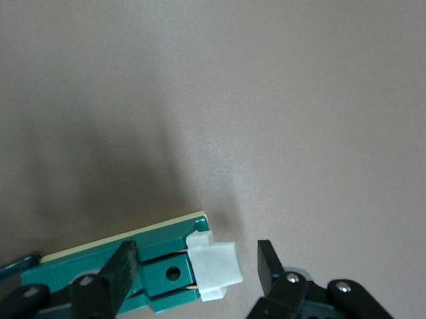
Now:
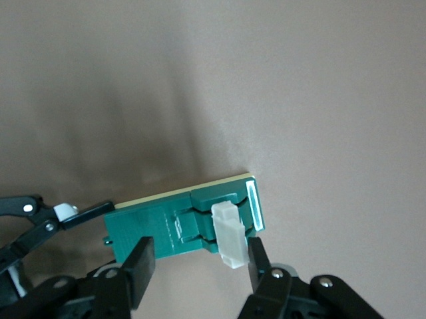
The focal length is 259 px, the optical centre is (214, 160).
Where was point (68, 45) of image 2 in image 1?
out of view
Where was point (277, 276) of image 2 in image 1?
on the gripper
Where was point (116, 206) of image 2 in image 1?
[43, 259]
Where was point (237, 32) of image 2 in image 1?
[184, 61]
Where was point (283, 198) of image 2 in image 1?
[241, 237]
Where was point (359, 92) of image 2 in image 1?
[313, 121]
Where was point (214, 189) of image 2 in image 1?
[159, 232]
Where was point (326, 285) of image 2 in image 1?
on the gripper
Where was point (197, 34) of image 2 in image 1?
[140, 64]
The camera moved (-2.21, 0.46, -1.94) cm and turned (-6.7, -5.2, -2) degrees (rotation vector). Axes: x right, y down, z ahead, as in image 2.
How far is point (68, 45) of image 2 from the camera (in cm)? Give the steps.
In image 1: out of view, so can't triangulate
Depth by eye ≈ 20.5 cm
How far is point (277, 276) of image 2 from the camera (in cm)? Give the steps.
In image 1: it moves with the camera, so can't triangulate
Depth by eye ≈ 11.1 cm
